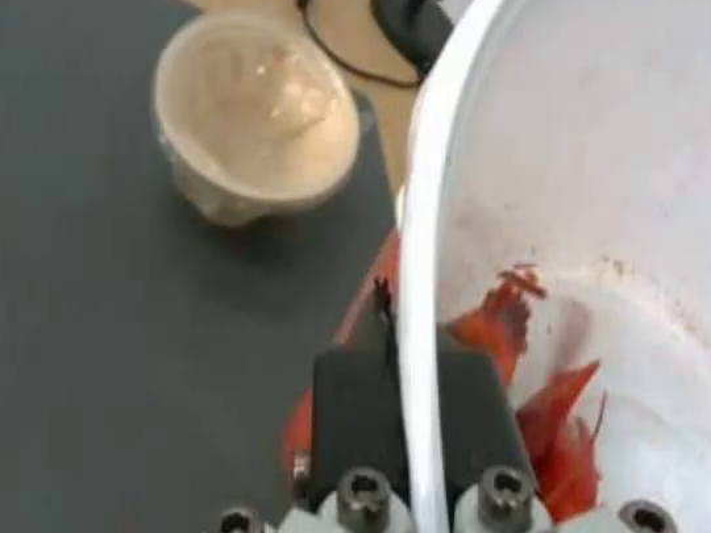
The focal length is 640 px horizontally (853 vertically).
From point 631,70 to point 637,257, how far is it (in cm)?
5.0

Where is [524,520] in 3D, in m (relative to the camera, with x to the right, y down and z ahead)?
(0.024, 0.027, 0.088)

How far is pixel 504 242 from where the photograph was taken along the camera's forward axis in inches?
7.73

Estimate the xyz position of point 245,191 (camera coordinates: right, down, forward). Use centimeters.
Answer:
(-7.8, -3.9, 45.2)

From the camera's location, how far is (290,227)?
568 mm

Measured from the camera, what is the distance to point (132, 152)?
0.511 meters

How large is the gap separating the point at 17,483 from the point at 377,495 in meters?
0.318

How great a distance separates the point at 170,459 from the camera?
0.393m

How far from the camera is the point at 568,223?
203mm

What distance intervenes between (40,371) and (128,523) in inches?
3.50

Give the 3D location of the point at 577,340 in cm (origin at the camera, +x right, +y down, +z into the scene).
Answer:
(7.0, 1.8, 20.4)

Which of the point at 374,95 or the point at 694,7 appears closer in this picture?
the point at 694,7

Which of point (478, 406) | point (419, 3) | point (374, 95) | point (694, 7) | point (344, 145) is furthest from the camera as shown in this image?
point (419, 3)

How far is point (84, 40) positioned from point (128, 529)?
0.338m

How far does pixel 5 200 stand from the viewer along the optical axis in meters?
0.426

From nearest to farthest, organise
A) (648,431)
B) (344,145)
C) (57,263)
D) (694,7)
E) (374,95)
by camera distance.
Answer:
(694,7) < (648,431) < (57,263) < (344,145) < (374,95)

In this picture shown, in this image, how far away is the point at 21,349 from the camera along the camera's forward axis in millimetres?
378

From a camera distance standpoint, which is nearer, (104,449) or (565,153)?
(565,153)

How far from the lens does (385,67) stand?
2.720ft

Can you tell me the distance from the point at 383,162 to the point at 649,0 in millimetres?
536

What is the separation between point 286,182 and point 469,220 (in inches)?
14.74

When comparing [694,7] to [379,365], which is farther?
[694,7]

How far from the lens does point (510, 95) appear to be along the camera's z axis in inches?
6.85
